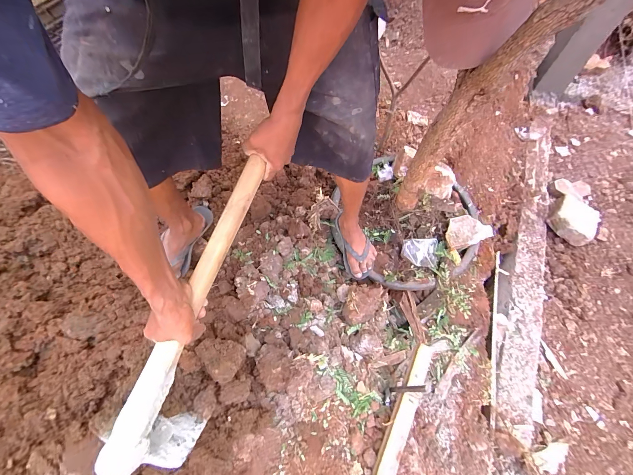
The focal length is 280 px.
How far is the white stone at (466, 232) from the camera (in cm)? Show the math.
Edge pixels: (445, 232), (494, 232)
True span ≈ 16.5 cm
Span in the image = 494 − 445 = 49 px
Depth = focal length × true span / span in the image = 280 × 16.5 / 49 = 94.3 cm
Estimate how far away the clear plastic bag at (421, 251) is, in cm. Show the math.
Edge pixels: (401, 253), (435, 253)
True span ≈ 11.6 cm
Span in the image = 435 − 401 = 34 px
Depth = focal length × true span / span in the image = 280 × 11.6 / 34 = 95.5 cm
